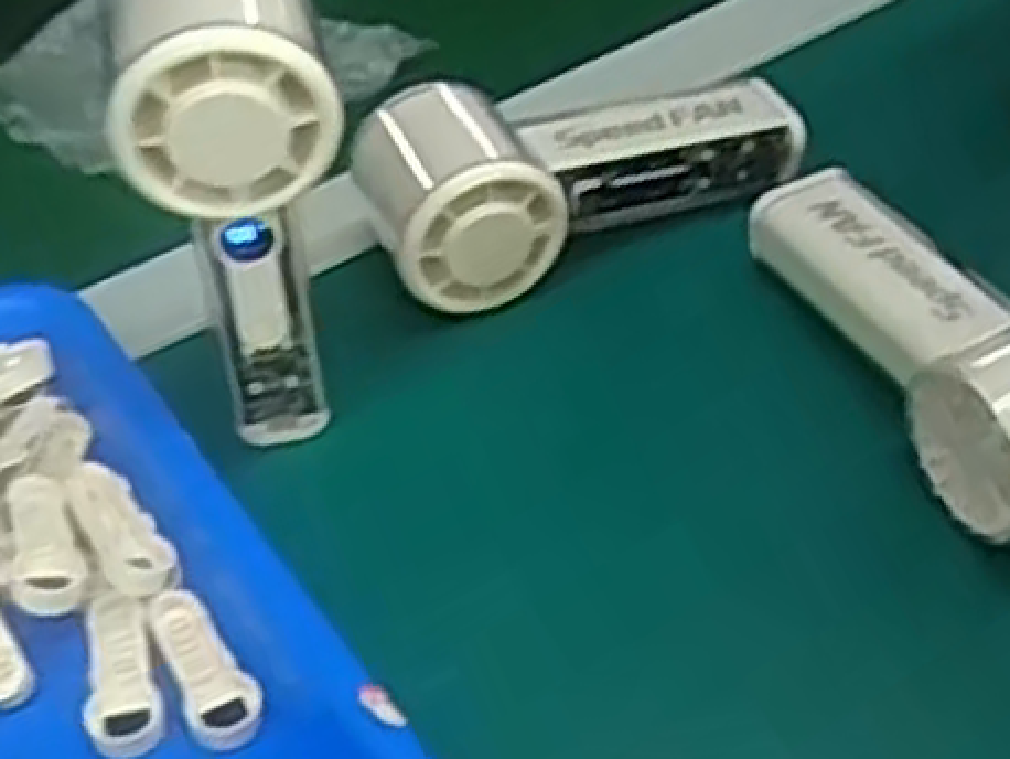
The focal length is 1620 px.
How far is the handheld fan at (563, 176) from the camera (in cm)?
55.7
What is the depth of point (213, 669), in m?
0.432
